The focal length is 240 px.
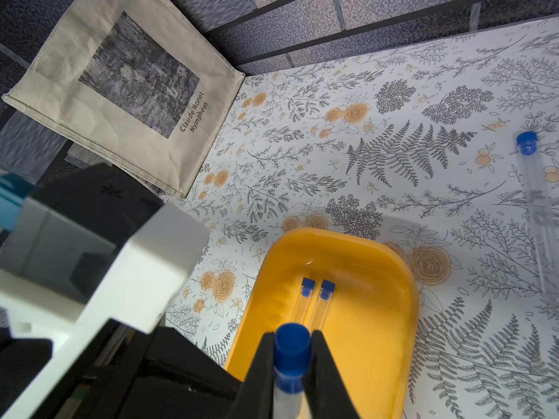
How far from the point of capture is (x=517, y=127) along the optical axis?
25.2cm

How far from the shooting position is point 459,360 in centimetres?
20.2

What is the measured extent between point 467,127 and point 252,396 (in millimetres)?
353

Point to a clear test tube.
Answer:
(287,398)

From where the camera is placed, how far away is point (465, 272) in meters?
0.225

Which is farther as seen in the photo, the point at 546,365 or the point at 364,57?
the point at 364,57

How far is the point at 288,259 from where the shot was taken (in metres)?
0.292

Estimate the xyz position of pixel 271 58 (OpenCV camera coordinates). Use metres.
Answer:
(-0.017, -0.347, 0.583)

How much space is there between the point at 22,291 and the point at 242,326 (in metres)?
0.210

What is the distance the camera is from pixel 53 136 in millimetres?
511

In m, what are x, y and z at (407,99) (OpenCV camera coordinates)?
(0.191, -0.152, 0.343)

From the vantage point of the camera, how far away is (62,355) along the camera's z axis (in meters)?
0.074

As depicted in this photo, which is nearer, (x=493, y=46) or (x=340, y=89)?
(x=493, y=46)

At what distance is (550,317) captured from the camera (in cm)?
18.3

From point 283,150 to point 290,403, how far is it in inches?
15.12

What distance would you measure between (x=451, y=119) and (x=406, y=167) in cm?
8.0

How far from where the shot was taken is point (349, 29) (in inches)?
17.40
